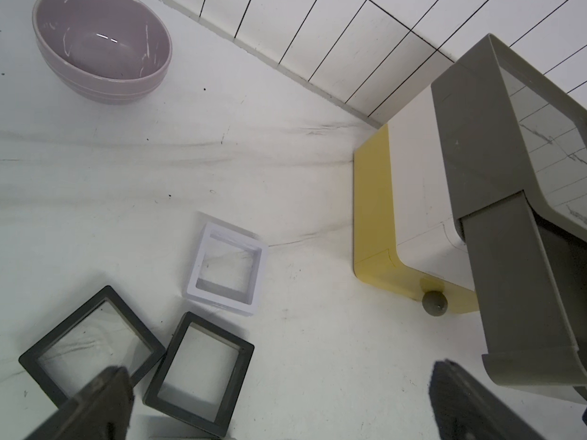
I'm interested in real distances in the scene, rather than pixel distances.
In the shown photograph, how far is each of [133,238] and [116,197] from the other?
4.1 cm

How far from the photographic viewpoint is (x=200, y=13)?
1.456 ft

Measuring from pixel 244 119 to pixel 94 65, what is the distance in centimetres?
17.5

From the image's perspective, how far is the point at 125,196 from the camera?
29.0cm

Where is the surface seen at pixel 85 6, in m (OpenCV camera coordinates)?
(-0.204, -0.196, 0.282)

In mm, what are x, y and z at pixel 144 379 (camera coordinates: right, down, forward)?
(-119, 118, 254)

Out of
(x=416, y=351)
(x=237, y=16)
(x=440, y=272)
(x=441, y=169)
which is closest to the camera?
(x=441, y=169)

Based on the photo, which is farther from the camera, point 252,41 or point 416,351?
point 252,41

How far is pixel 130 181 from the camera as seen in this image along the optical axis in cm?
29.7

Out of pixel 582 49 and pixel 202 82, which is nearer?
pixel 202 82

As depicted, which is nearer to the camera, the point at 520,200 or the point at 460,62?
the point at 520,200

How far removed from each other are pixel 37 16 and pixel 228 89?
0.209m

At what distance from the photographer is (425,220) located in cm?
32.8

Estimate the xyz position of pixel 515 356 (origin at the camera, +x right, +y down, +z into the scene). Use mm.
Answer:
(150, 86, 235)

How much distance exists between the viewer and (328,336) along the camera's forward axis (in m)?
0.360

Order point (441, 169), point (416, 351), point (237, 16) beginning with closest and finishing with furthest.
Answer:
point (441, 169) → point (416, 351) → point (237, 16)

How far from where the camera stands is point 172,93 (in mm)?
356

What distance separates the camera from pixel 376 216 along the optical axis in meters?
0.397

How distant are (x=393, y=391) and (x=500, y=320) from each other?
178 millimetres

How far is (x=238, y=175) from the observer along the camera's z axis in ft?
1.205

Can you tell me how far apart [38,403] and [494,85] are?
44.2cm

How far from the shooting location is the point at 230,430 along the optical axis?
0.278m

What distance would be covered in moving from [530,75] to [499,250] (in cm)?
21.0
